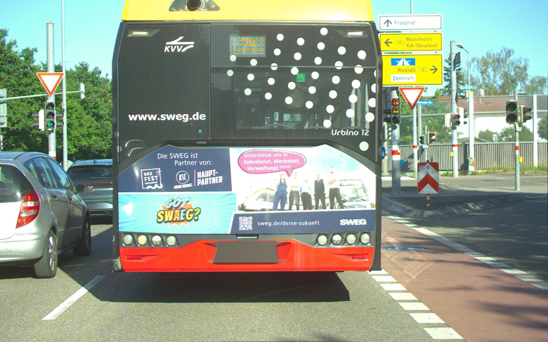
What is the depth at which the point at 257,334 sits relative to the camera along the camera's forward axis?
8.26 m

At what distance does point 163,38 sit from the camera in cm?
910

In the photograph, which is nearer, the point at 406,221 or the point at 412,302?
the point at 412,302

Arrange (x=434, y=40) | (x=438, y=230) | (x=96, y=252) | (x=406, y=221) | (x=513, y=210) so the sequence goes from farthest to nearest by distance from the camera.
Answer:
(x=434, y=40), (x=513, y=210), (x=406, y=221), (x=438, y=230), (x=96, y=252)

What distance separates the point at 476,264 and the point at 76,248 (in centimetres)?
576

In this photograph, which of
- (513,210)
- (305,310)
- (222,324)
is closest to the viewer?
(222,324)

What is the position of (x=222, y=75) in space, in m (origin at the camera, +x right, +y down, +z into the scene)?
(-0.46, -0.84, 9.01)

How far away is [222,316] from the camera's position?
30.2 feet

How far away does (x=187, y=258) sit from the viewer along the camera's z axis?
909 cm

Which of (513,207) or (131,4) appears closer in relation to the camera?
(131,4)

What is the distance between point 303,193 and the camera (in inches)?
356

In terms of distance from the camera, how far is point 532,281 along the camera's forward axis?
464 inches

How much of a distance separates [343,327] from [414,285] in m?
2.85

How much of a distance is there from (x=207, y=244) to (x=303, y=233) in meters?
0.90

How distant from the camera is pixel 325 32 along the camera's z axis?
9.03 meters

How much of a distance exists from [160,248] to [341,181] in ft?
5.90

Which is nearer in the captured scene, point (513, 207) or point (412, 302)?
point (412, 302)

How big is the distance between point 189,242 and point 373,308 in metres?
1.98

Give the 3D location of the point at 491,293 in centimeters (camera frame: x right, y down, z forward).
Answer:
(238, 137, 1062)

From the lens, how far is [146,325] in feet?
28.6

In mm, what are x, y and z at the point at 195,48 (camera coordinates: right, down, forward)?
(-704, -1090, 9011)

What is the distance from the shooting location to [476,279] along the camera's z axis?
11.9m

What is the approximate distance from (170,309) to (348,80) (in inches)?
108
